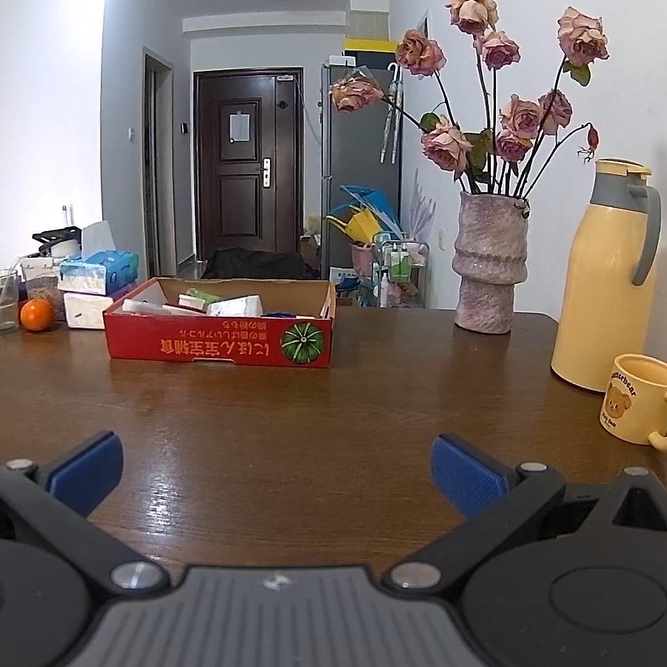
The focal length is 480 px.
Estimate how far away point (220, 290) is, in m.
0.844
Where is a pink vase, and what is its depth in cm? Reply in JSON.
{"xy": [491, 247], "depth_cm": 71.2}
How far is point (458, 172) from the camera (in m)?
0.609
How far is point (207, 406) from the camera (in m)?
0.537
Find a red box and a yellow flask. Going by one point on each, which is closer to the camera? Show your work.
Red box: at (257, 340), depth ≈ 63.1 cm
Yellow flask: at (612, 276), depth ≈ 49.6 cm
Compare the depths: 49.6 < 63.1
Answer: yellow flask
